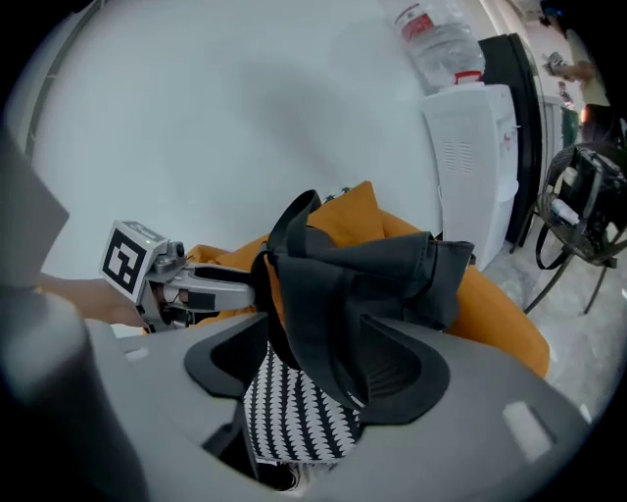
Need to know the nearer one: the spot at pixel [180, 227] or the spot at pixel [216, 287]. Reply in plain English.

It looks like the spot at pixel [216, 287] is nearer.

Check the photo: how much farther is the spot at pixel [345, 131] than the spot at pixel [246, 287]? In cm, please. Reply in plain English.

The spot at pixel [345, 131] is farther by 26.8 centimeters.

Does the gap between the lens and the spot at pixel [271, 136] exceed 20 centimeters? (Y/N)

Y

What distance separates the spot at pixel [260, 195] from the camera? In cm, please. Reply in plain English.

Maybe 50.7 centimeters.

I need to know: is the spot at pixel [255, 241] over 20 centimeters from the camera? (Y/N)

Y

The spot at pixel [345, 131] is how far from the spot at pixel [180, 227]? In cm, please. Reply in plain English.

Best guess: 74.5 centimeters.

